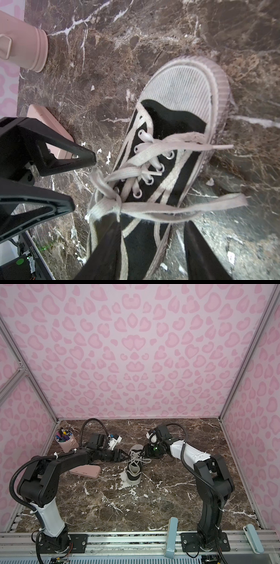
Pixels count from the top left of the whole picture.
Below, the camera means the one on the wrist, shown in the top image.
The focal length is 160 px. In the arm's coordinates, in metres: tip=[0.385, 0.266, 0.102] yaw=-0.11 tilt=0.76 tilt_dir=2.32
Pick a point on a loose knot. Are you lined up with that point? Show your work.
Loose knot: pixel (118, 200)
Spot straight below the gripper: (178, 207)
Error right in the image ≈ -0.042 m
Error up in the image ≈ 0.004 m
Image right, in the arm's axes = (cos(yaw), sin(yaw)) = (cos(-0.11), sin(-0.11)) = (0.994, -0.110)
Image up, in the arm's axes = (-sin(yaw), cos(yaw)) = (0.110, 0.994)
Move = error right * image right + error up * image up = -0.042 * (0.994, -0.110) + 0.004 * (0.110, 0.994) = (-0.041, 0.009) m
New position = tip + move = (0.385, 0.266) + (-0.041, 0.009) = (0.344, 0.275) m
Distance to move = sqrt((-0.041)^2 + 0.009^2) = 0.042 m
Lined up (within 0.02 m)? 0.042 >= 0.02, so no
